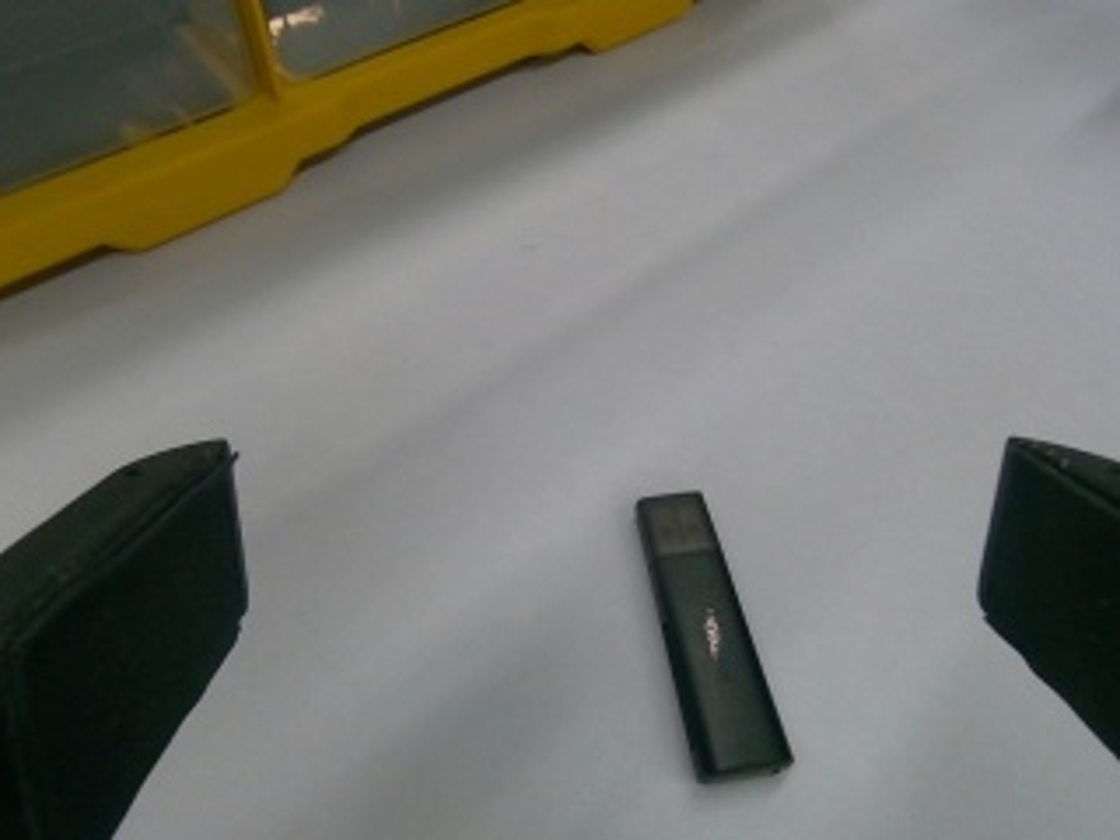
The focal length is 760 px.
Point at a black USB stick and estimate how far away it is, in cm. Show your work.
Position in the image: (736, 736)
Opposite edges: (669, 499), (748, 775)
Span in the image = √((748 − 669)² + (775 − 499)²) = 287 px
Physical span ≈ 5.9 cm
Depth = focal length × physical span ÷ span in the image = 760 × 5.9 ÷ 287 = 15.6 cm
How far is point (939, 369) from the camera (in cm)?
21.1
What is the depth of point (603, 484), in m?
0.186
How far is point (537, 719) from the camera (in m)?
0.153
